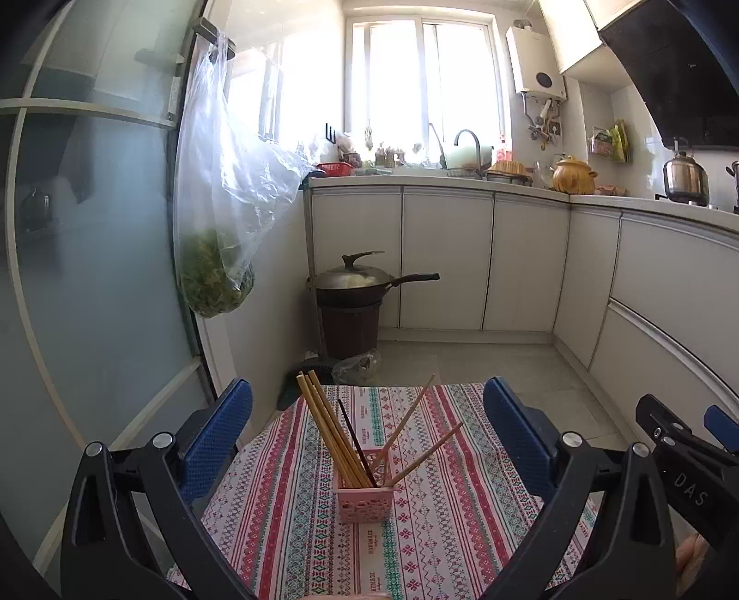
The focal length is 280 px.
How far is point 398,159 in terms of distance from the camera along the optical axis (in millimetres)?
1647

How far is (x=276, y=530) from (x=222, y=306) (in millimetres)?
323

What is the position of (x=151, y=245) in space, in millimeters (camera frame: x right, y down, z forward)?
(-297, -77, 300)

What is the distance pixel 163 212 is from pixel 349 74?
1.912m

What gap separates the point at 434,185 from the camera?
44.00 inches

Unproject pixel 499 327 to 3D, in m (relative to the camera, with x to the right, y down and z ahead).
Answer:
(0.635, 0.122, 1.296)

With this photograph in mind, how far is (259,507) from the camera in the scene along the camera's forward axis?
0.329 meters

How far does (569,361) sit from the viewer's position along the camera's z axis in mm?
1090

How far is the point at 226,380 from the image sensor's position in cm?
46.1

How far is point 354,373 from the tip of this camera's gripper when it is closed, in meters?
0.813

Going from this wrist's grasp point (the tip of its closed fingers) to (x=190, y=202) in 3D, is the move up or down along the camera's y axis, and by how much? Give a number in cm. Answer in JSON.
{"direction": "up", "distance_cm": 14.8}

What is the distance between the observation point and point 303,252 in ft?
3.880

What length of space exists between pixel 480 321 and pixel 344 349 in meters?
0.661

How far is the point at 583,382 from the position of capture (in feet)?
3.149

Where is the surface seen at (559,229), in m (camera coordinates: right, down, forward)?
(0.887, -0.341, 1.086)

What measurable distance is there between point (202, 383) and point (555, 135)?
7.095ft

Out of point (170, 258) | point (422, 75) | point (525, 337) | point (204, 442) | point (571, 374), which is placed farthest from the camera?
point (422, 75)

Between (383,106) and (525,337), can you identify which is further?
(383,106)

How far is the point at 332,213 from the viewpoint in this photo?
3.966 feet

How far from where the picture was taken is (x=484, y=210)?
1120 mm

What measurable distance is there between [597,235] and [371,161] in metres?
1.348

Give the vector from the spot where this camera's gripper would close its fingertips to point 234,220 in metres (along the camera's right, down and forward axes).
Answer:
(-0.147, -0.124, 0.149)

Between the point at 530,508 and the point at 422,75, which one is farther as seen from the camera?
the point at 422,75

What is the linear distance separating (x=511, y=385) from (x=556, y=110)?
173.1cm

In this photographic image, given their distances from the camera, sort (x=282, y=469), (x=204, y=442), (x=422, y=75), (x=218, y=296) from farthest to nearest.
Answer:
(x=422, y=75) → (x=282, y=469) → (x=218, y=296) → (x=204, y=442)

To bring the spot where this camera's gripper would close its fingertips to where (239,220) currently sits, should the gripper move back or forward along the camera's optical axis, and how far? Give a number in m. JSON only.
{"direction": "forward", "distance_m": 0.152}

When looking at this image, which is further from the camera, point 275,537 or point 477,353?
point 477,353
